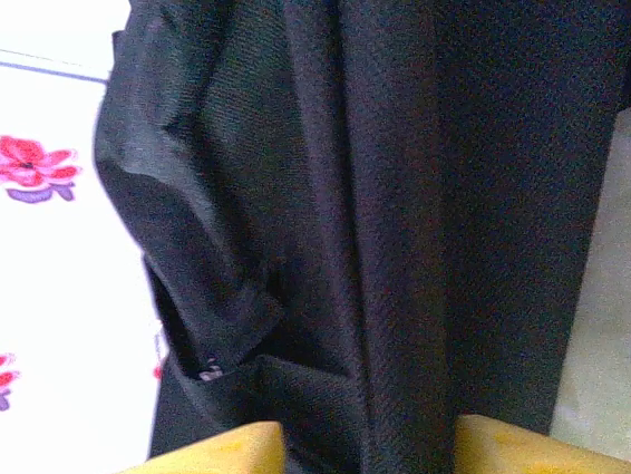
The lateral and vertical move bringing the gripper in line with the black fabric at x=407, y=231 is 7mm right and 46mm up.
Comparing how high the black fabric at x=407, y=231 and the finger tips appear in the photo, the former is higher.
